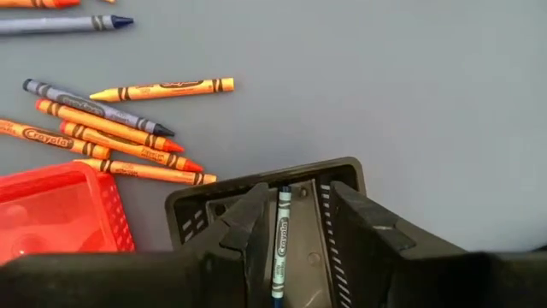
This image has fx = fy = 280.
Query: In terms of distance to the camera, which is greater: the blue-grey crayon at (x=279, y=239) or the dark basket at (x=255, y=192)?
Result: It would be the blue-grey crayon.
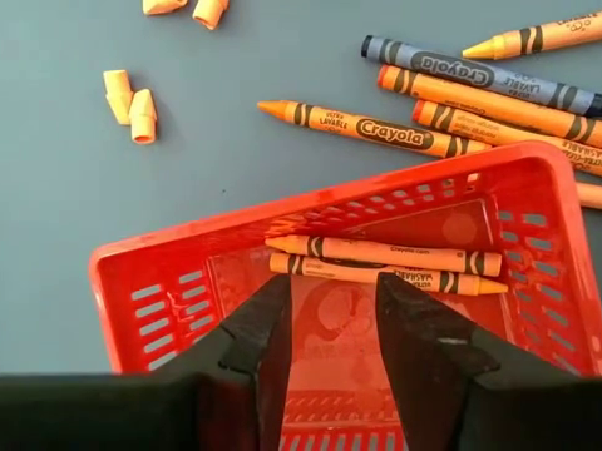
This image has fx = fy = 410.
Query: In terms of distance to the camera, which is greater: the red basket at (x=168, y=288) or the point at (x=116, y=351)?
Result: It would be the red basket at (x=168, y=288).
